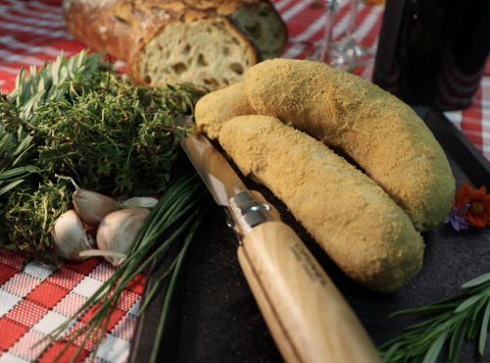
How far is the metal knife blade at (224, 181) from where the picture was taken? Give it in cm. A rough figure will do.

The depth is 37 centimetres.

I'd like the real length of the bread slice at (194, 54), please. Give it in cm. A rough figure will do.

It comes to about 10 centimetres.

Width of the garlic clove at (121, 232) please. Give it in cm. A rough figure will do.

About 2 centimetres.

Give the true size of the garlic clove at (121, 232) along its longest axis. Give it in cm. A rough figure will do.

Estimated 3 centimetres.

